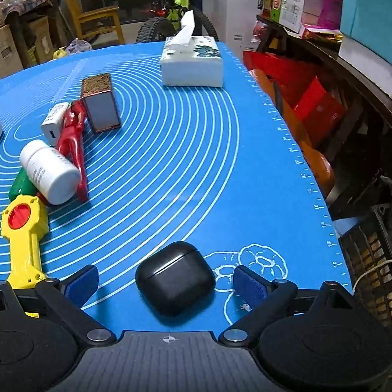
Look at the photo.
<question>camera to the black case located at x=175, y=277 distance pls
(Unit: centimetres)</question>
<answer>About 14.2 centimetres</answer>
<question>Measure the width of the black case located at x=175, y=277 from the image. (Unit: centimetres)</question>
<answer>About 4.6 centimetres</answer>
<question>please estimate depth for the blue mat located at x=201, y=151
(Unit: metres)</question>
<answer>About 0.230 metres</answer>
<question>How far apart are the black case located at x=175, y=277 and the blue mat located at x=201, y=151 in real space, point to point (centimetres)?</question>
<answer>About 14.0 centimetres</answer>
